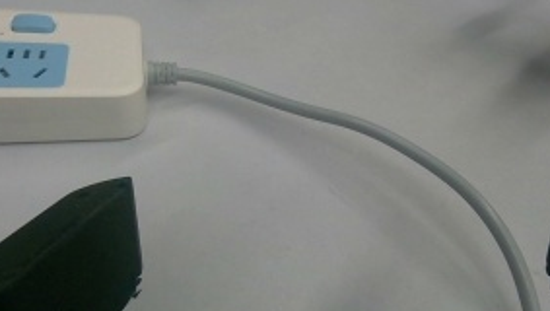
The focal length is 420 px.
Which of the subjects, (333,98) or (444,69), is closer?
(333,98)

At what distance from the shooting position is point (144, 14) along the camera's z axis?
0.302 m

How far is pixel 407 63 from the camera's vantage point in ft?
1.053

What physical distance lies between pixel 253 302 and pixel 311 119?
0.397 ft

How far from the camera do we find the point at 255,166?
221 millimetres

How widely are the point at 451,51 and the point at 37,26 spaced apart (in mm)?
297

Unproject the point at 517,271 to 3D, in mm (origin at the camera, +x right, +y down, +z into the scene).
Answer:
(113, 54, 187)

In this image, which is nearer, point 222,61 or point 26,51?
point 26,51

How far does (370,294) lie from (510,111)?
0.202m

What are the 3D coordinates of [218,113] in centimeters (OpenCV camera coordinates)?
(-3.1, -2.4, 24.4)

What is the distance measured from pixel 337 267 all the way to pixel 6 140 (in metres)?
0.160

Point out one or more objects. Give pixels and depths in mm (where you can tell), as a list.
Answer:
- cable (438, 172)
- power strip (12, 76): 194 mm

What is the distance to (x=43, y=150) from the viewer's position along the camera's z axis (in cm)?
20.5

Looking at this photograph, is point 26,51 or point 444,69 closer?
point 26,51

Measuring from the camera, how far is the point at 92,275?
0.243 feet

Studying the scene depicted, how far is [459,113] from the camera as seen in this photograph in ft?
0.938

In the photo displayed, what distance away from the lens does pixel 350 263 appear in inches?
7.41

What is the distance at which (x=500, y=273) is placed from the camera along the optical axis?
19.6cm
